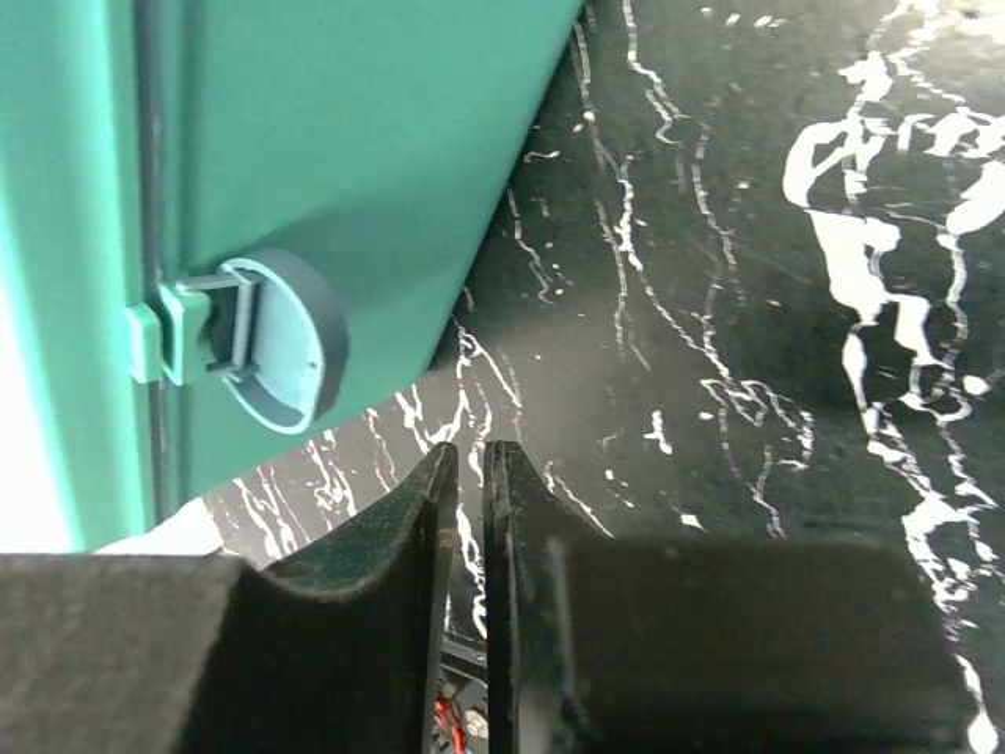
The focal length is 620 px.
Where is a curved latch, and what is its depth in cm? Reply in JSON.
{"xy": [259, 322], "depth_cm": 14.9}
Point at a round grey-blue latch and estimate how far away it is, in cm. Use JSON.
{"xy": [294, 357], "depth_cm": 14.6}
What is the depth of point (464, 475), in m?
0.299
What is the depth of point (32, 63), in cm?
8.9
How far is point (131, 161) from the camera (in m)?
0.107
